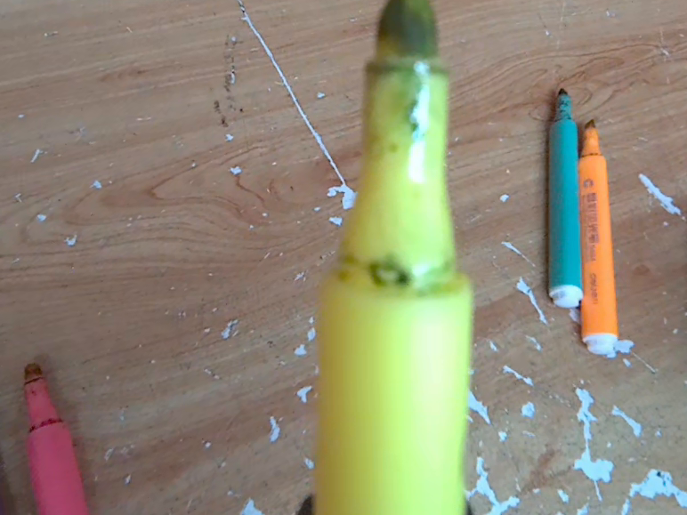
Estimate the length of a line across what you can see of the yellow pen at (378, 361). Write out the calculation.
Real span ≈ 1.4 cm
Edges: (319, 360), (470, 364)
Span in the image = sqrt((470 - 319)^2 + (364 - 360)^2) = 151 px
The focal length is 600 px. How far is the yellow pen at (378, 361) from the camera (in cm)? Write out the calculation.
Distance from the camera = focal length * real span / span in the image = 600 * 1.4 / 151 = 5.6 cm
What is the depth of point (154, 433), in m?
0.240
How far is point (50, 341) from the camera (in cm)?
24.9
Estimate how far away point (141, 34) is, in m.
0.328
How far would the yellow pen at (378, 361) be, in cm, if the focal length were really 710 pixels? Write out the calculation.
Distance from the camera = focal length * real span / span in the image = 710 * 1.4 / 151 = 6.6 cm
